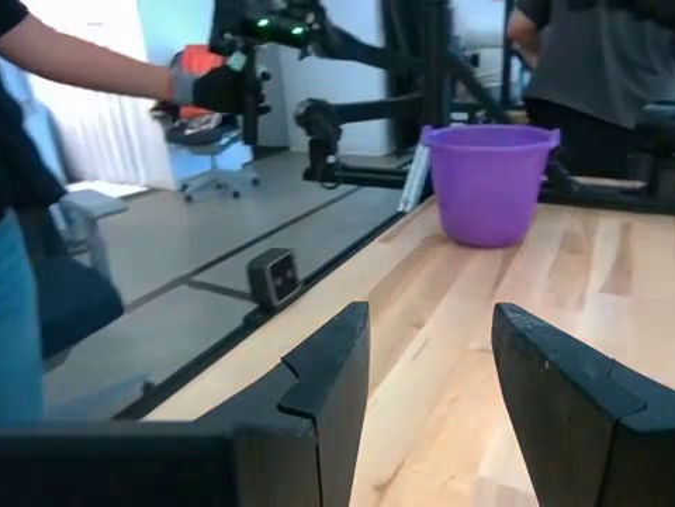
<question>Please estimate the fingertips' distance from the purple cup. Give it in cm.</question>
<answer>43.2cm</answer>
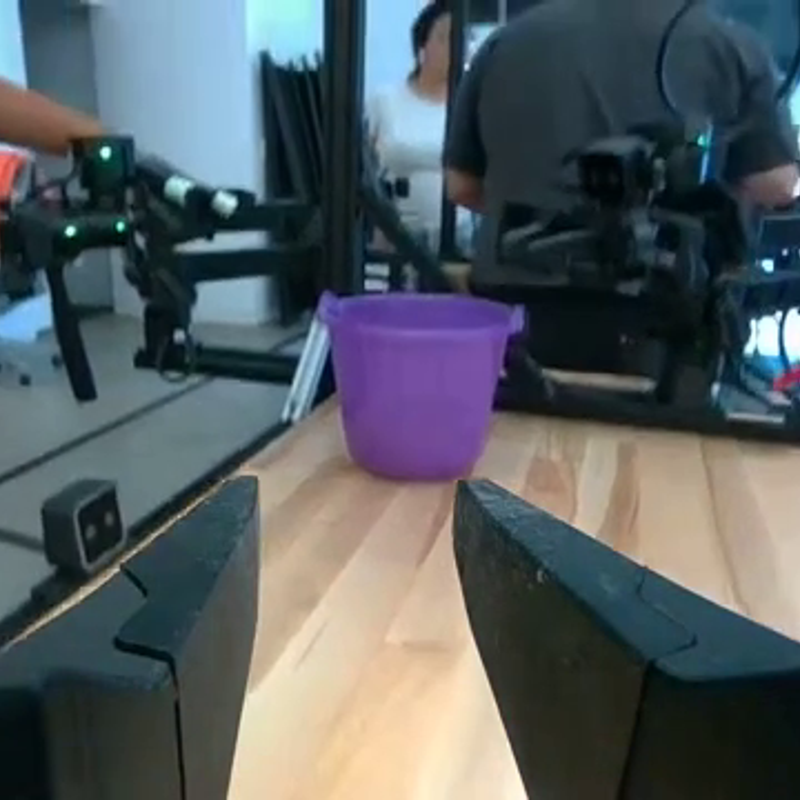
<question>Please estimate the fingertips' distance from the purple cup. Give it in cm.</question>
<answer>44.3cm</answer>
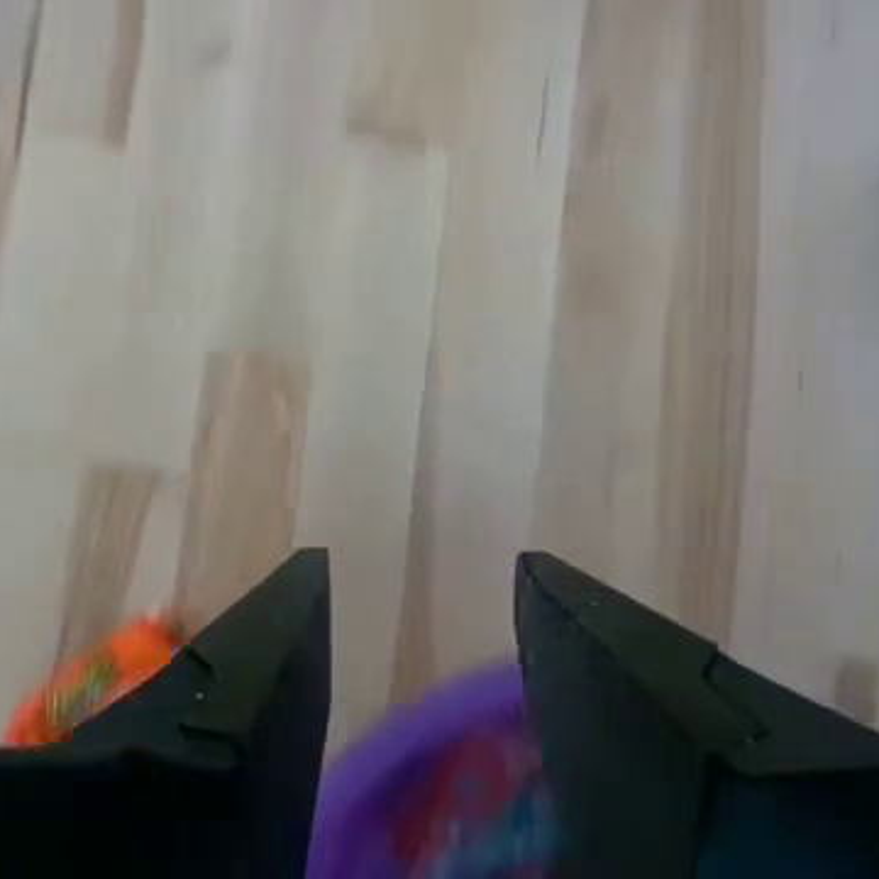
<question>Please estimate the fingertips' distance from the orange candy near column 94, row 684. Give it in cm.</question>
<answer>22.2cm</answer>
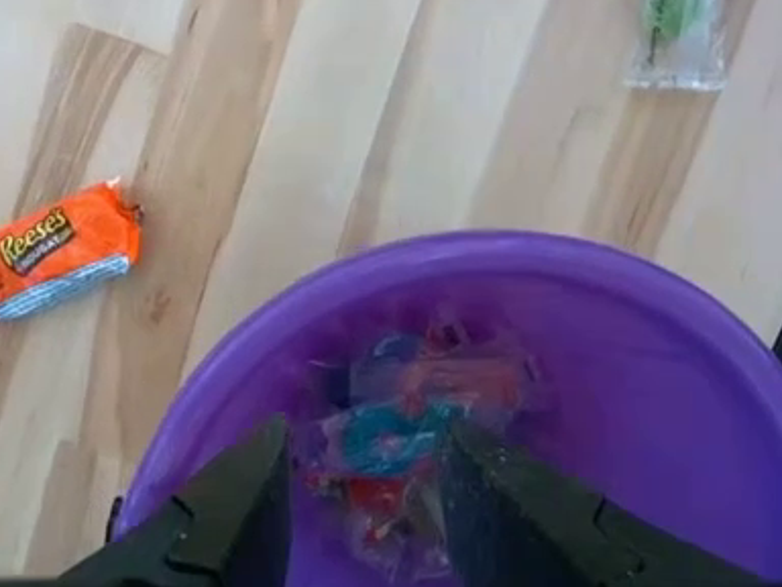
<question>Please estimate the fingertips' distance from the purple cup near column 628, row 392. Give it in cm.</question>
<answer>11.4cm</answer>
